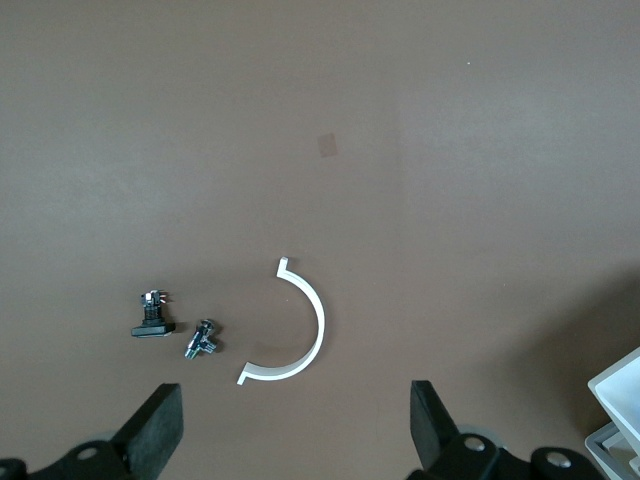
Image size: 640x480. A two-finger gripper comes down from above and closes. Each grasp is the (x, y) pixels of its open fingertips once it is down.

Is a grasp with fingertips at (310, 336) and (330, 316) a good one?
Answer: No

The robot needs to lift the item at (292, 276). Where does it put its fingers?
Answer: [[308, 337], [327, 344]]

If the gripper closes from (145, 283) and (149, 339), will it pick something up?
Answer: Yes

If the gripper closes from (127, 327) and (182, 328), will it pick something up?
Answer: Yes

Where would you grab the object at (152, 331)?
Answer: [[136, 313], [179, 339]]

